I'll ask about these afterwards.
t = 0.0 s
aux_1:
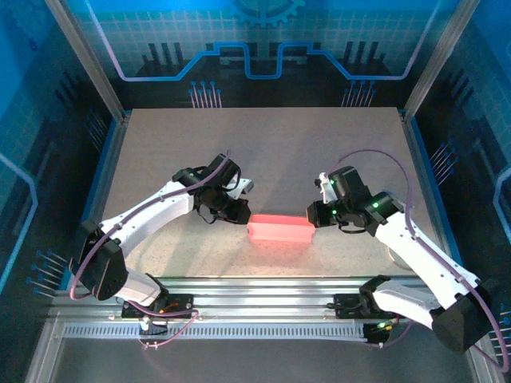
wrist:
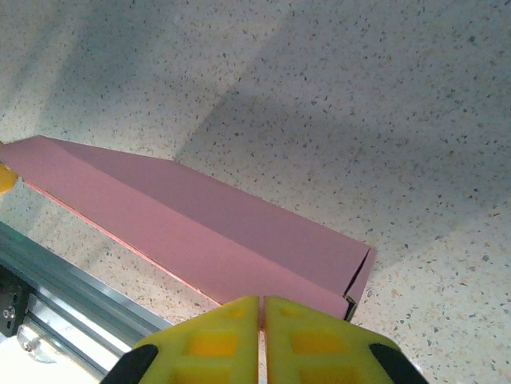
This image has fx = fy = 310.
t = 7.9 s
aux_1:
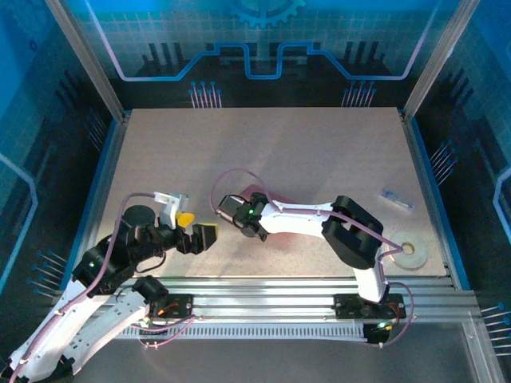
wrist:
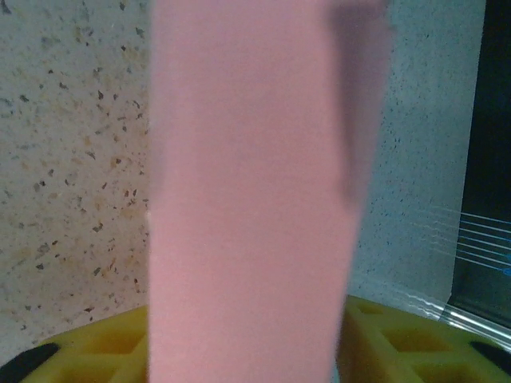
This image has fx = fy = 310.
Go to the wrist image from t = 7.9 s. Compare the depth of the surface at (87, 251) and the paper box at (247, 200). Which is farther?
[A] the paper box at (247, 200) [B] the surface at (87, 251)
[B]
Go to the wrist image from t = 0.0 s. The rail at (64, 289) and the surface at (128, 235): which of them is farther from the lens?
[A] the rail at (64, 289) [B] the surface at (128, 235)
[A]
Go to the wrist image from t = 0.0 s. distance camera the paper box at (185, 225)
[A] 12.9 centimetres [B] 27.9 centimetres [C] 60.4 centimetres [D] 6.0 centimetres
[A]
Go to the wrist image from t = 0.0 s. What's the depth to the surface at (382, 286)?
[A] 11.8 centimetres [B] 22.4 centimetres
[B]
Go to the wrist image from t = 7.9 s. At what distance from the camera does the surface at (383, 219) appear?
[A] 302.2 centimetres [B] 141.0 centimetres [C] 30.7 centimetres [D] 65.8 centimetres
[C]
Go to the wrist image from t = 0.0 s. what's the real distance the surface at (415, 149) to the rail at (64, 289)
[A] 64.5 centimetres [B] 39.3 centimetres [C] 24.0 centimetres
[B]
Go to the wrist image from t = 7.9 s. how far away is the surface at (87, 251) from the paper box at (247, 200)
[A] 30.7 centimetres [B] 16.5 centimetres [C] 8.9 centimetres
[C]
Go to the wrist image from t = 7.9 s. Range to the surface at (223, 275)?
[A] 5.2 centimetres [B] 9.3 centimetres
[A]
